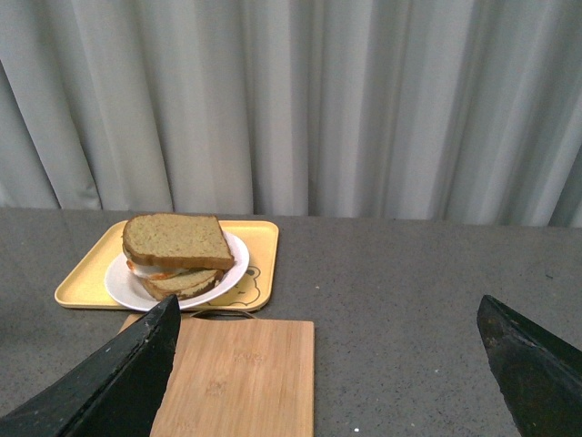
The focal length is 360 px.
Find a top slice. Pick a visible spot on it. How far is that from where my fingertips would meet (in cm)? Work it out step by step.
Where the fingertips would meet: pixel (319, 304), depth ≈ 10.0 cm
Top slice: pixel (168, 240), depth ≈ 49.6 cm
Ahead = object depth − fingertip depth = 49.6 − 10.0 = 39.6 cm
Right of the fingertips ≈ -17.6 cm
Down from the fingertips ≈ 0.2 cm
Distance = √(ahead² + right² + down²) = √(39.6² + (-17.6)² + 0.2²) = 43.3 cm
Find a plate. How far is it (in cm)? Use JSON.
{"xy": [124, 287], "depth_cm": 49.4}
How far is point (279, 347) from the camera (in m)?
0.417
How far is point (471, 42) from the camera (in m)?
0.562
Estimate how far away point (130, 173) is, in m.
0.682
